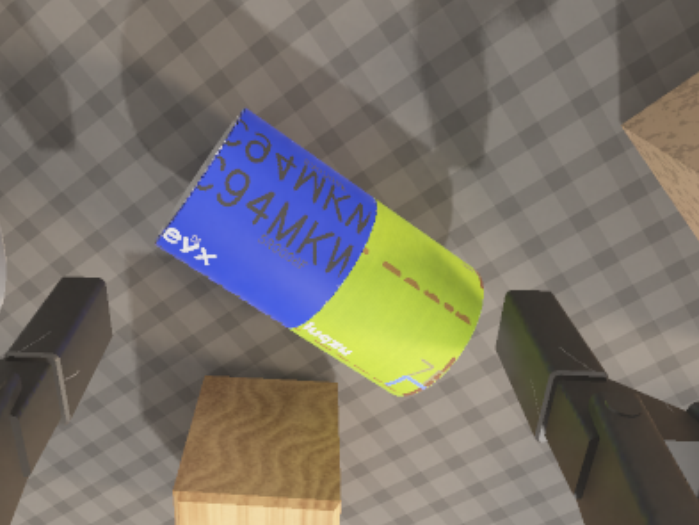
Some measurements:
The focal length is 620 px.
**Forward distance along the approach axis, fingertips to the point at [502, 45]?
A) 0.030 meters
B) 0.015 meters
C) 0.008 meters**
A

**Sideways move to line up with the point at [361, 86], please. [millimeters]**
12 millimeters to the right

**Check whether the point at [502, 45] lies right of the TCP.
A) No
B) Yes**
B

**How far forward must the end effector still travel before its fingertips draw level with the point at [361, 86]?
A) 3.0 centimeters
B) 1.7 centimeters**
A

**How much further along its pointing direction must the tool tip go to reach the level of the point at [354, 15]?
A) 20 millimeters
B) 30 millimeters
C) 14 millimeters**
B

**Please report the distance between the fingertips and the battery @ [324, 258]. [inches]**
0.5 inches

